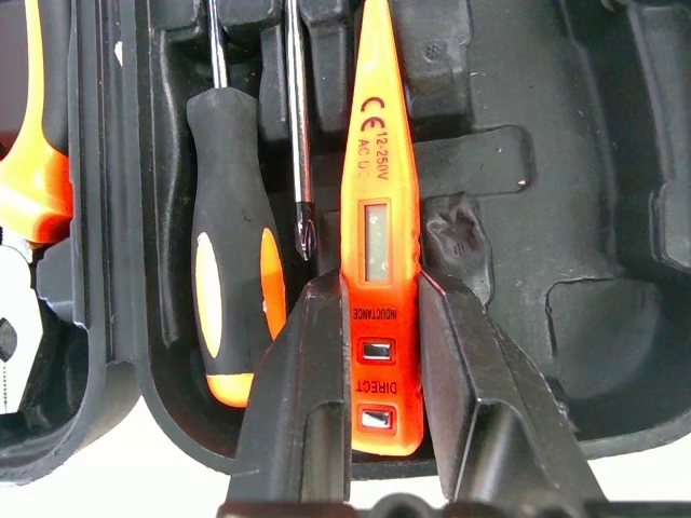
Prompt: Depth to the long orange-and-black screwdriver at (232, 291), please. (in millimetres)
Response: 102 mm

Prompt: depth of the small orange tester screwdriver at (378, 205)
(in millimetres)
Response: 95 mm

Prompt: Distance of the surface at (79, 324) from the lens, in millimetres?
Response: 103 mm

